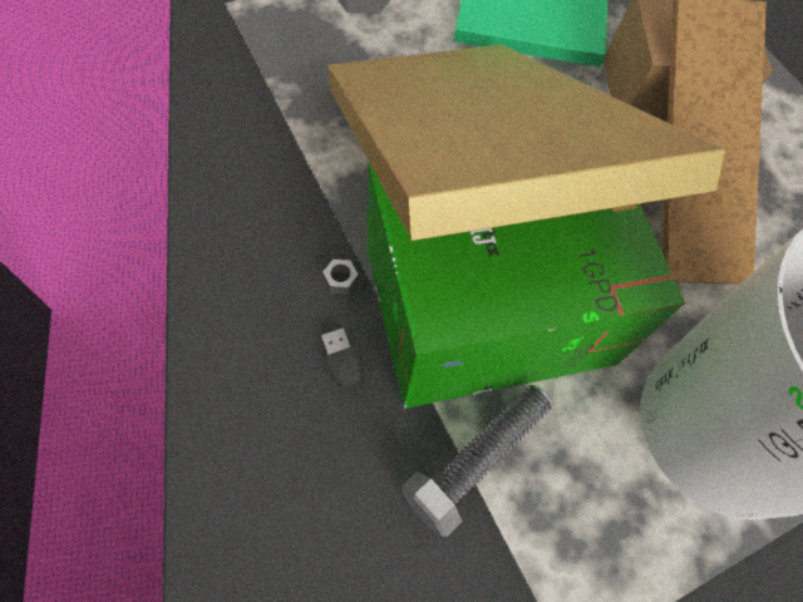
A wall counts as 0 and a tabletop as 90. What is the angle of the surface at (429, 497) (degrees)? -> 89
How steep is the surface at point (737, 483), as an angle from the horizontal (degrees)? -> 87
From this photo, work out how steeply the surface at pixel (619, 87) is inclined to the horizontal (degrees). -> 90
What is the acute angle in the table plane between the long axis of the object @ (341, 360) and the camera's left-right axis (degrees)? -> 69
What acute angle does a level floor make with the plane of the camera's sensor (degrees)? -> 26
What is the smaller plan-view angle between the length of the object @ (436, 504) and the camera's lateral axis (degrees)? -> 43
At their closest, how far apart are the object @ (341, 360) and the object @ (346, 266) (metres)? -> 0.023
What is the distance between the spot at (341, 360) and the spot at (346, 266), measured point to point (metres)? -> 0.054
